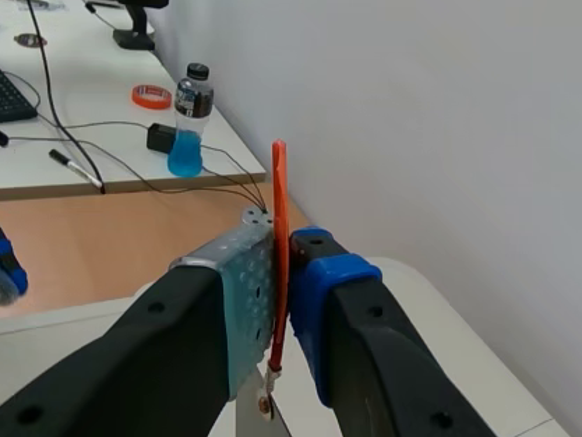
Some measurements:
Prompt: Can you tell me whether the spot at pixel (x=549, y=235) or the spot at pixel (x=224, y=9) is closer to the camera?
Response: the spot at pixel (x=549, y=235)

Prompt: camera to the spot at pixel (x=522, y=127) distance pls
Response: 67.2 cm

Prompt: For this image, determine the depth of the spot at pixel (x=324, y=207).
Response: 105.2 cm

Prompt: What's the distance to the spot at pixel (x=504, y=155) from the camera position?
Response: 70.1 cm

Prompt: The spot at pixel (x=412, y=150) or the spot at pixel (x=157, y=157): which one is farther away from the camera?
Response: the spot at pixel (x=157, y=157)

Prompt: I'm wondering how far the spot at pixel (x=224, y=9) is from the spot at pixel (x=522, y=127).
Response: 86.1 cm

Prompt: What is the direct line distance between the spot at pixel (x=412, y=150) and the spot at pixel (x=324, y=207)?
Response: 25.9 cm

